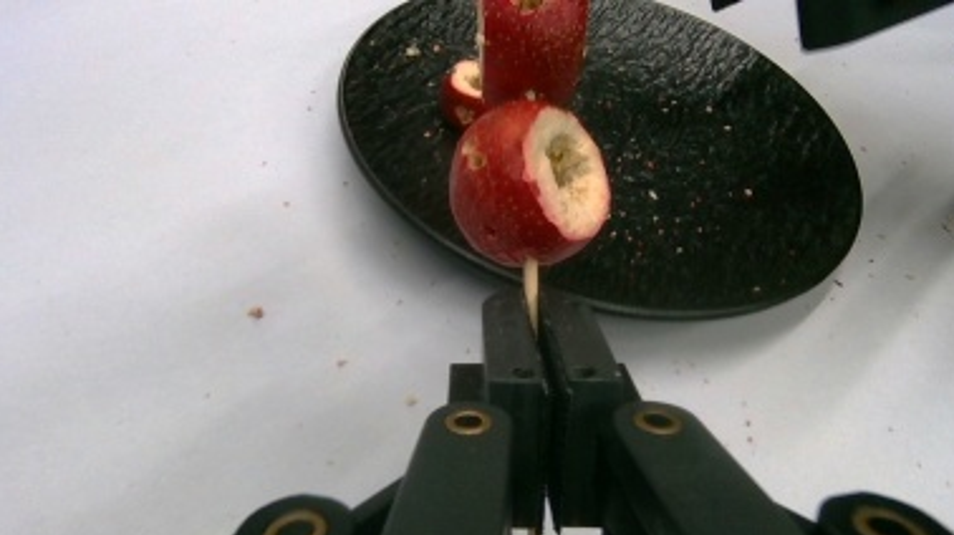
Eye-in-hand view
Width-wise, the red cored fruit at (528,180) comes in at 1.0 inches.
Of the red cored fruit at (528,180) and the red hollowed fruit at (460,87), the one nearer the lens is the red cored fruit.
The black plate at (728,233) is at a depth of 7.9 inches.
